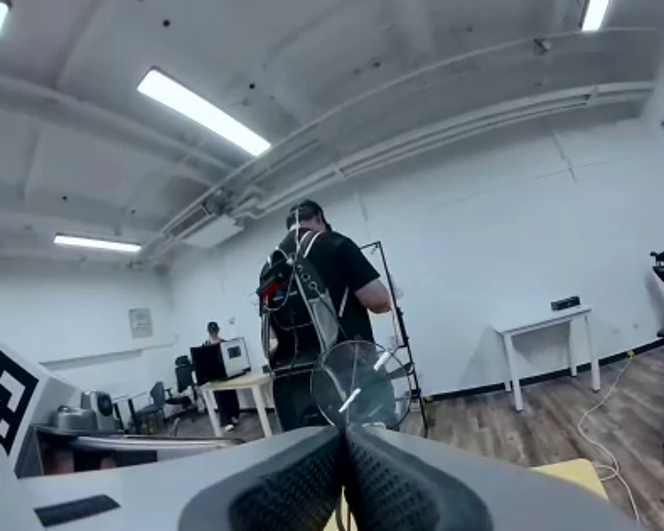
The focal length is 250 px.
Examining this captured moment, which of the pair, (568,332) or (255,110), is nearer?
(568,332)

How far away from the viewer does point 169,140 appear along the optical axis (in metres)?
2.441

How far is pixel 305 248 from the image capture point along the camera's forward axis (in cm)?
111.1

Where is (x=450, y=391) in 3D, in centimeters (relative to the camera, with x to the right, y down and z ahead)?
(136.2, 142.7, 252.2)

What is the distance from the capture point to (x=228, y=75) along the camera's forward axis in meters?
2.266

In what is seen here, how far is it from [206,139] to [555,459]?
4.394m

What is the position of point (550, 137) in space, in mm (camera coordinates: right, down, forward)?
(2601, -1657, 2399)

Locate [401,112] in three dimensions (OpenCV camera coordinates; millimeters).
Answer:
(873, -2006, 3052)

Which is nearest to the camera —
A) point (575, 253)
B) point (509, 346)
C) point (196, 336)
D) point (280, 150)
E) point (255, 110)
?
point (509, 346)

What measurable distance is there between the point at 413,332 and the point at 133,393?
187.79 inches

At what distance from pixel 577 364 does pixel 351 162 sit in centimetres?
337.0

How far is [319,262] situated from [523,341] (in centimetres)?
257.8

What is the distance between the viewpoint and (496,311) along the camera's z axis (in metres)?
2.462

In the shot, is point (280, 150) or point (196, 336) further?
point (196, 336)

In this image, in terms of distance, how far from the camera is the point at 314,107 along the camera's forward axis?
115.99 inches

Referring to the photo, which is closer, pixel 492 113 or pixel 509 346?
pixel 509 346

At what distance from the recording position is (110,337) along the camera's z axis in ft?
11.868

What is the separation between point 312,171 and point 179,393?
14.268ft

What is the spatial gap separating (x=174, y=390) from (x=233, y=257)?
9.185 ft

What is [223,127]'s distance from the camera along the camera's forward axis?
2.038 metres

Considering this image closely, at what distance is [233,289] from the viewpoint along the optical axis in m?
4.073

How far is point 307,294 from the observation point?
95.3cm

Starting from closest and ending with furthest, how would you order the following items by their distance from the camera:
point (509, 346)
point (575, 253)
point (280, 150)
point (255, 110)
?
point (509, 346) → point (575, 253) → point (255, 110) → point (280, 150)
